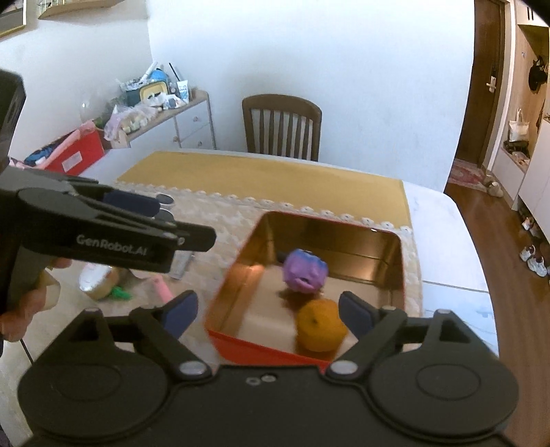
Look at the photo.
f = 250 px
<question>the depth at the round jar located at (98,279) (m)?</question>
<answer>0.285 meters</answer>
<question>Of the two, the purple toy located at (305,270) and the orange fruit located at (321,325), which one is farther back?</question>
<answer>the purple toy</answer>
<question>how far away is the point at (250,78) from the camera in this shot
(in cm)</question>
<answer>105.4 centimeters</answer>
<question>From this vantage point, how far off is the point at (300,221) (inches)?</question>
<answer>12.8 inches</answer>
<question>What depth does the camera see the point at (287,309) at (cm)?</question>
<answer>29.3 centimeters</answer>
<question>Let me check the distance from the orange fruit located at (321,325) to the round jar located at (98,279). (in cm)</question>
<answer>28.7 centimeters</answer>
